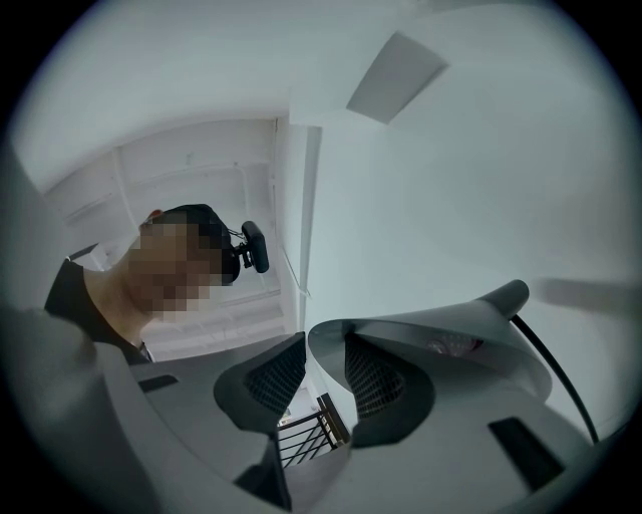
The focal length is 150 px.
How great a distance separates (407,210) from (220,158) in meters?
1.671

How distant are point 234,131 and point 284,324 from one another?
3863mm

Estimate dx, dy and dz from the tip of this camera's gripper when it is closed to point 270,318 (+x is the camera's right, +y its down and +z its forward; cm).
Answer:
(-134.0, 138.8, 332.5)

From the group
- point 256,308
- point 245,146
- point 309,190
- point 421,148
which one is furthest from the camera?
point 256,308

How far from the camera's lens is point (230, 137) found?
1025mm

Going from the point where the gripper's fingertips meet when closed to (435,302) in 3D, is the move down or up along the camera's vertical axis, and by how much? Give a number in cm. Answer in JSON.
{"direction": "down", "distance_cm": 4.9}

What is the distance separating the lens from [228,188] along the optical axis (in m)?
1.371

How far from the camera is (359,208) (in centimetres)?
50.4

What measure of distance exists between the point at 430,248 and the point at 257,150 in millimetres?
1665

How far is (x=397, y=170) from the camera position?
33.2 cm

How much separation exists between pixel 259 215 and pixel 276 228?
27.2cm

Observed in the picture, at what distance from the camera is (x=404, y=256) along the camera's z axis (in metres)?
0.374

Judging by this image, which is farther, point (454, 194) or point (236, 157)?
point (236, 157)

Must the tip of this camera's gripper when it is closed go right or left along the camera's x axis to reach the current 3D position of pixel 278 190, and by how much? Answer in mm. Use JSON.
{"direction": "left", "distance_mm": 469}

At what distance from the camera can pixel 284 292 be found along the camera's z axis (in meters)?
2.445

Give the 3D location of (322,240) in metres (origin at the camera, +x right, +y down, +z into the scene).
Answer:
(-0.018, -0.106, 0.839)

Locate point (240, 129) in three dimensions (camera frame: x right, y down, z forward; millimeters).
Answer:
(-776, -1184, 1015)

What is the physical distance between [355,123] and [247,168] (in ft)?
4.558

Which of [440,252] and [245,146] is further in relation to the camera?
[245,146]

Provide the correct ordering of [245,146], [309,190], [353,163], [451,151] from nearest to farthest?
[451,151]
[353,163]
[309,190]
[245,146]

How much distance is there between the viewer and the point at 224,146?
1.058 metres

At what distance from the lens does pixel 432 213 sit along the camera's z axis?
11.06 inches

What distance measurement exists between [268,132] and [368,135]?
1317mm

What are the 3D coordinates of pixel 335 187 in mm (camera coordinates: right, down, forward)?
(42, -309, 611)

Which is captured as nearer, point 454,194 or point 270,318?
point 454,194

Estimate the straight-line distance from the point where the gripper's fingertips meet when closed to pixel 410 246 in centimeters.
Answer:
34.0

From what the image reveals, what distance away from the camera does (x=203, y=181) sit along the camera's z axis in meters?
1.197
